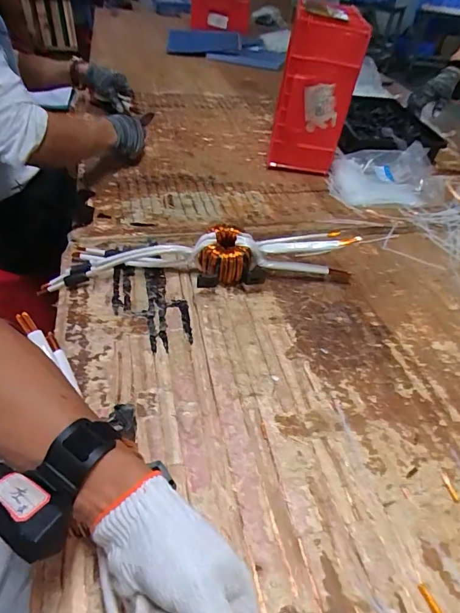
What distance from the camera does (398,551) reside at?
37.2cm

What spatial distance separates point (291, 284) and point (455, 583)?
41.6 centimetres

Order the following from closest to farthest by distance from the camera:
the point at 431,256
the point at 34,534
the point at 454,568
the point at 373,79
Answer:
the point at 34,534
the point at 454,568
the point at 431,256
the point at 373,79

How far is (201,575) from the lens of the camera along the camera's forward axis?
0.794ft

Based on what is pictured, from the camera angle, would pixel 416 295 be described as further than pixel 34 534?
Yes

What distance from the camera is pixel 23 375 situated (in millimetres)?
320

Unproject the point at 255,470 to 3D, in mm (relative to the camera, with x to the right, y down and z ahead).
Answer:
(26, 171, 419)

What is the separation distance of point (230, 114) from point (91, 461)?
1.096 m

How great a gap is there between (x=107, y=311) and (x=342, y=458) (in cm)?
35.6

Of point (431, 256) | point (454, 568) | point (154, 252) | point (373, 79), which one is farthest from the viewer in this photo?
point (373, 79)

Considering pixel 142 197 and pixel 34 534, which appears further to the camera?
pixel 142 197

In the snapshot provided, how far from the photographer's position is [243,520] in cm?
38.4

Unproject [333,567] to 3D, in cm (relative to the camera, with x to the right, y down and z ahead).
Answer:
(9.3, 23.4, 36.0)

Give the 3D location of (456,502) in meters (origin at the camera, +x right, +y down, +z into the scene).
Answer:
(0.233, 0.201, 0.412)

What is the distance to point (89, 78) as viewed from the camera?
1058 millimetres

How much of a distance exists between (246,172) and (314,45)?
0.275 metres

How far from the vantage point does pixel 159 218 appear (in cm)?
74.3

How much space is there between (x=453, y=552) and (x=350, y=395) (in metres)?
0.180

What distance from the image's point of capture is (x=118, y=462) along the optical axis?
0.295 m

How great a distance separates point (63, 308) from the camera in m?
0.562

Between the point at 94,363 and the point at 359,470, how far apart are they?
1.082ft

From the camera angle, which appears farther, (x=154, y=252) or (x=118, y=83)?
(x=118, y=83)

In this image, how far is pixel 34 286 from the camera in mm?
905
